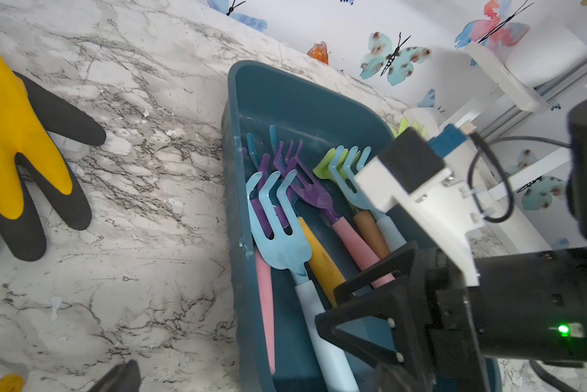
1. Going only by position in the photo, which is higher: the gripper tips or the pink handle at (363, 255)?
The pink handle at (363, 255).
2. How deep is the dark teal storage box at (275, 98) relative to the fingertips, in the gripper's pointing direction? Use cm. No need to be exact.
Roughly 33 cm.
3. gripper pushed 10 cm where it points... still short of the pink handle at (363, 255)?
Yes.
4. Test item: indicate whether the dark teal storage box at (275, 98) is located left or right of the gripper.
Right.
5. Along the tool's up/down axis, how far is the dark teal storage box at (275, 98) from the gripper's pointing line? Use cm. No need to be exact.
4 cm up.
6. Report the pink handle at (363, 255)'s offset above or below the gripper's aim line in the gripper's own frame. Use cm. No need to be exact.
10 cm down.
